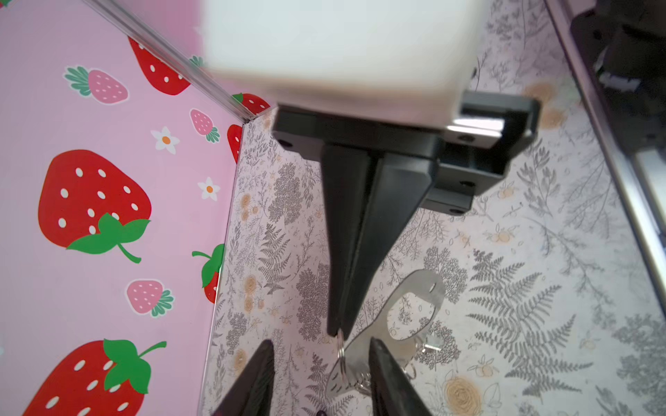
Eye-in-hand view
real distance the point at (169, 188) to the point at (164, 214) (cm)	6.2
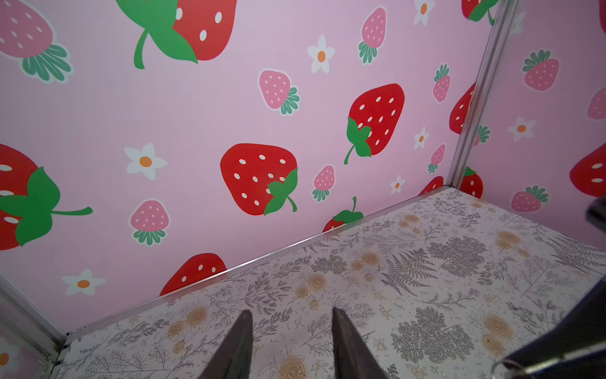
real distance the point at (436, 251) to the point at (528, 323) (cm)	18.2
